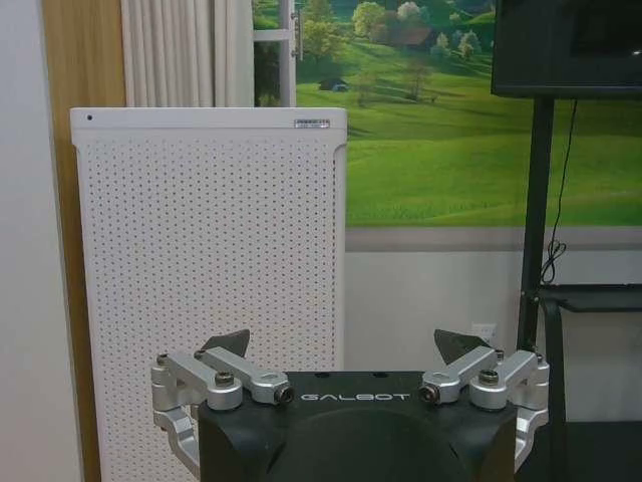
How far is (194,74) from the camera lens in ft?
3.675

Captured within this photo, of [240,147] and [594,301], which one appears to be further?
[594,301]

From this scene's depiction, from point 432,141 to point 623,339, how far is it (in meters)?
0.980

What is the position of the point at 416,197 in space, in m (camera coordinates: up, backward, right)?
(0.170, -1.325, 0.318)

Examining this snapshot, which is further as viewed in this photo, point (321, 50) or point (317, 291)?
point (321, 50)

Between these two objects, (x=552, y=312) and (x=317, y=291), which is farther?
(x=552, y=312)

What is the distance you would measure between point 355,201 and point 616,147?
34.61 inches

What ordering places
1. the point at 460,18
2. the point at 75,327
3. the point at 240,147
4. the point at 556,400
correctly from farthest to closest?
1. the point at 460,18
2. the point at 556,400
3. the point at 75,327
4. the point at 240,147

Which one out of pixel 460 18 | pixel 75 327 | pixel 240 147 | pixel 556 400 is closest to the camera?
pixel 240 147

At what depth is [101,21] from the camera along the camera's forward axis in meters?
1.010

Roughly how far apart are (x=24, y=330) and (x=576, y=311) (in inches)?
53.65

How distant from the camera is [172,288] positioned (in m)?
0.837

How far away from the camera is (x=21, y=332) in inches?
34.40

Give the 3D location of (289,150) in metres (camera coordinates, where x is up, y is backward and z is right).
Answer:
(0.197, -0.796, -0.065)

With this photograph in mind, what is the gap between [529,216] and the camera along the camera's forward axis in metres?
1.206

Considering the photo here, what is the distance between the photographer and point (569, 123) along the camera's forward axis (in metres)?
1.285

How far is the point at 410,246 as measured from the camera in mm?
1349

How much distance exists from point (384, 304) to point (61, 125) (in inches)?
41.41

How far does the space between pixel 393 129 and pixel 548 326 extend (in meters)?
0.756

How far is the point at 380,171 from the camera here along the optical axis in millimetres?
1313

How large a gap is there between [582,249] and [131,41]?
156.3 cm

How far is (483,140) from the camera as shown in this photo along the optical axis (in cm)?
129.6

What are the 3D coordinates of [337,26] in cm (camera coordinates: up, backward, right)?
(70.4, -124.9, 5.0)
